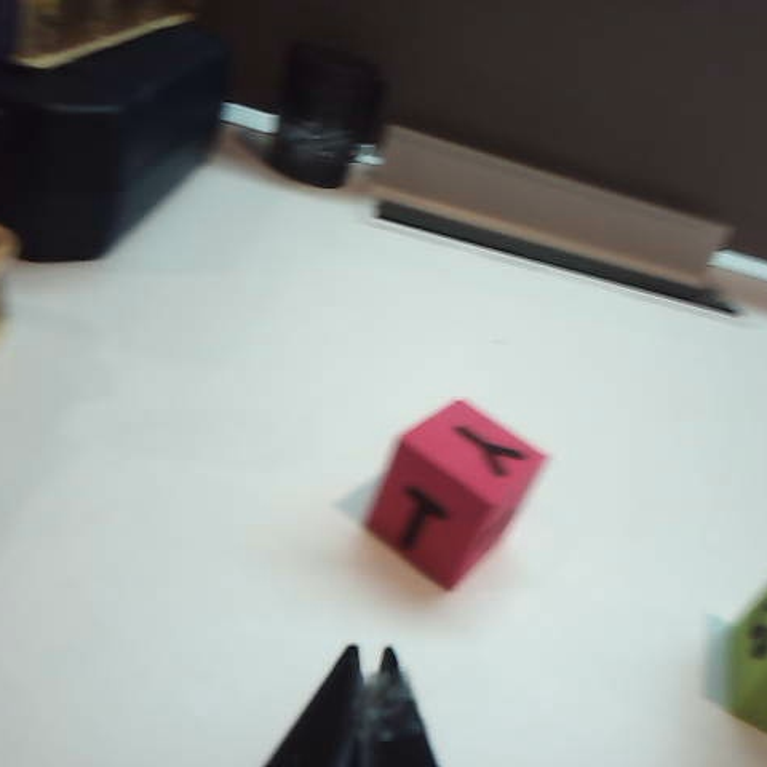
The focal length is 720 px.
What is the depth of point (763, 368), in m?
0.627
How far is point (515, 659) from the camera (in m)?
0.284
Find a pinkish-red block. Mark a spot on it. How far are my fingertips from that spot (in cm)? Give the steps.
Where the fingertips would meet: pixel (367, 676), depth ≈ 9.5 cm
Pinkish-red block: pixel (462, 472), depth ≈ 28.6 cm
Ahead = object depth - fingertip depth = 28.6 - 9.5 = 19.1 cm
Right of the fingertips ≈ 1.9 cm
Down from the fingertips ≈ -0.4 cm
Distance = sqrt(ahead^2 + right^2 + down^2) = sqrt(19.1^2 + 1.9^2 + (-0.4)^2) = 19.2 cm
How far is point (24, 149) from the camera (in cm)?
36.5
